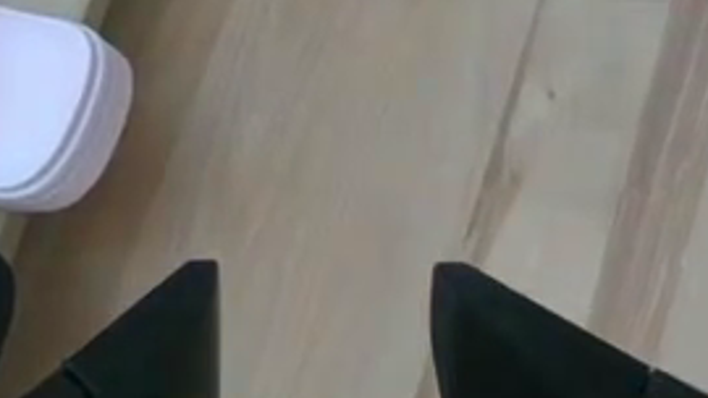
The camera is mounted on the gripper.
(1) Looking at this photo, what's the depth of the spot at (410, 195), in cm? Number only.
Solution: 33.0
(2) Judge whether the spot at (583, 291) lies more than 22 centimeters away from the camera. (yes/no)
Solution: Yes
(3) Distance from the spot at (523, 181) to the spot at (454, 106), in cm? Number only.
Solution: 4.2
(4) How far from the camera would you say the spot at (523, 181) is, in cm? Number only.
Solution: 31.6
